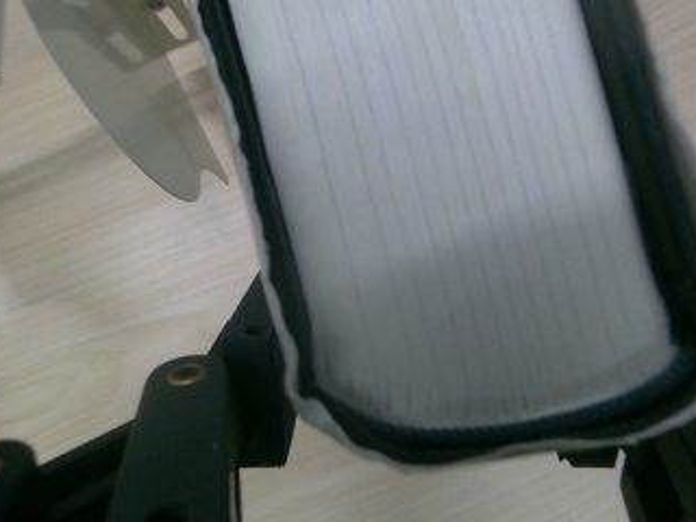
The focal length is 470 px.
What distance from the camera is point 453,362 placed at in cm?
6.3

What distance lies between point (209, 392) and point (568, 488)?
241mm

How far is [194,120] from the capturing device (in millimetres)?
248

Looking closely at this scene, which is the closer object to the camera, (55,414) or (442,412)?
(442,412)

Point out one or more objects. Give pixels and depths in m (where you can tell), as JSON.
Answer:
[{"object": "rack", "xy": [133, 107]}, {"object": "book", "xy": [466, 196], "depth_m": 0.063}]

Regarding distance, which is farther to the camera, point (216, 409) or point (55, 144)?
point (55, 144)

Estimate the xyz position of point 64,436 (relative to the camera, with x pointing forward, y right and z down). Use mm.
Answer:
(248, -148, 91)

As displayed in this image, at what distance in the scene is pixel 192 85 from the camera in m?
0.259

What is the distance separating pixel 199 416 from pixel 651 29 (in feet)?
1.010

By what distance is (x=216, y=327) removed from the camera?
0.250m

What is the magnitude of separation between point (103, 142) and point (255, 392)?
0.765 feet

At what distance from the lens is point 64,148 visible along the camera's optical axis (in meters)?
0.258

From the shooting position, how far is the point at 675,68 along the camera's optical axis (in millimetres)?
256

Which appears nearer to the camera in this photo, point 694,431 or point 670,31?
point 694,431

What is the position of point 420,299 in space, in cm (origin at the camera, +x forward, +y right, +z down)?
(6.3, 1.0, 0.5)

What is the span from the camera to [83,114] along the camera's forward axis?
0.260 m

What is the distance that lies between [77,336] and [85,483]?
214mm

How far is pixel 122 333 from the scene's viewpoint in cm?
25.1
